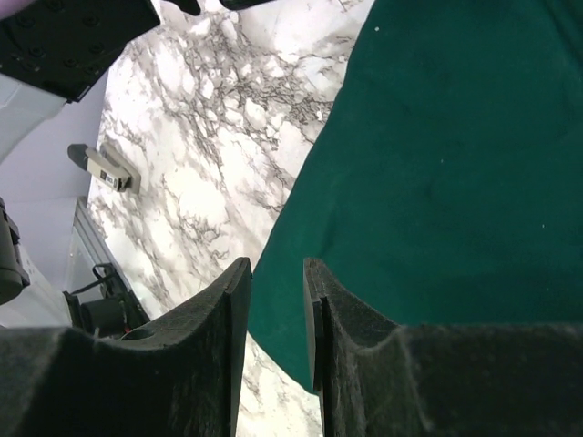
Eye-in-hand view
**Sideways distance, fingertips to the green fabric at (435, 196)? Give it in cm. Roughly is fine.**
8 right

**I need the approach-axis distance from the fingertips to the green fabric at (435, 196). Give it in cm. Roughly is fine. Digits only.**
5

